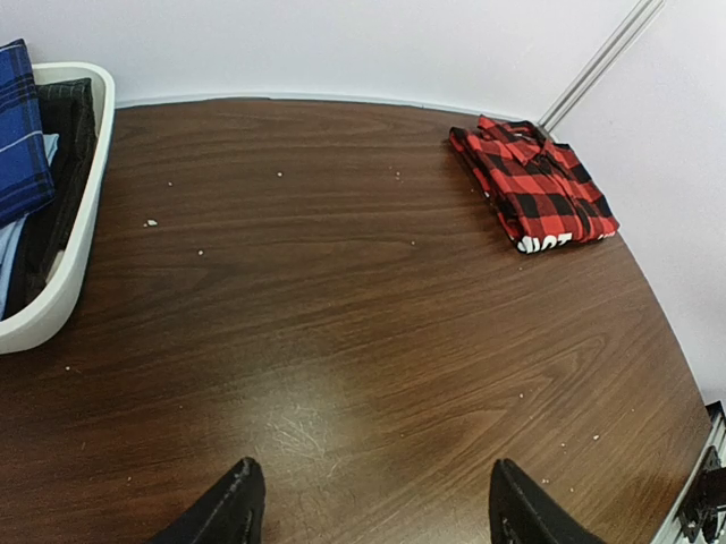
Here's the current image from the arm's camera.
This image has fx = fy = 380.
Sorting detections by x descending, would the white bin located at (47, 314) come after or before an object sitting exactly at the image centre? Return JSON.
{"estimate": "after"}
Suppose a sheet of paper hides the photo's right half. Would most of the light blue cloth located at (51, 142) be hidden? Return JSON.
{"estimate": "no"}
